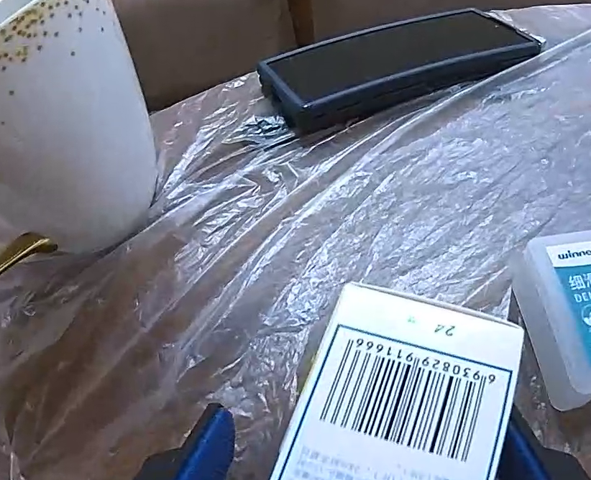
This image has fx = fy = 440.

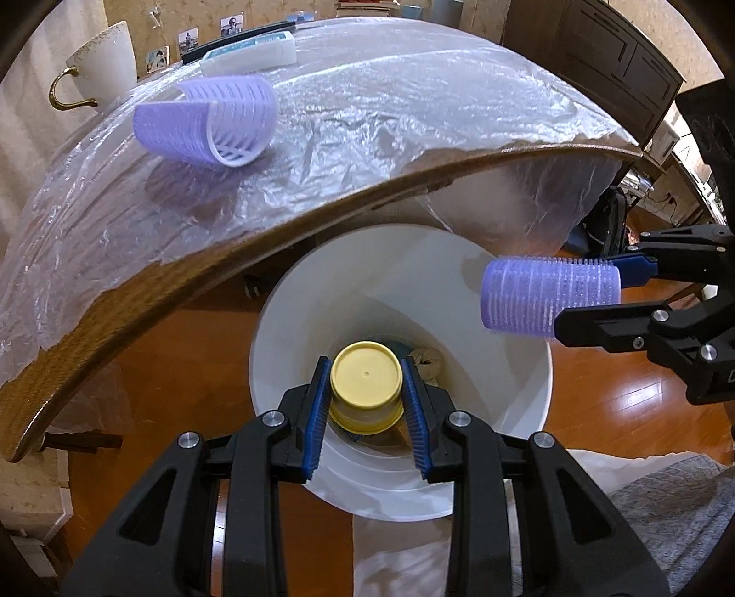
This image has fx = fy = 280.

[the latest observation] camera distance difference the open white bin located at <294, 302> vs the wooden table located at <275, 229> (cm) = 13.9
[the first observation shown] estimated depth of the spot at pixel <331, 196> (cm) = 17.9
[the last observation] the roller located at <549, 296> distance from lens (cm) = 10.4
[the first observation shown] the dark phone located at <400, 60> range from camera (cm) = 21.2
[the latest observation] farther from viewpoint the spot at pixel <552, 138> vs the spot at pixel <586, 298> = spot at pixel <552, 138>
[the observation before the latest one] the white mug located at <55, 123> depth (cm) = 13.0
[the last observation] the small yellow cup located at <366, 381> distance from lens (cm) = 8.3
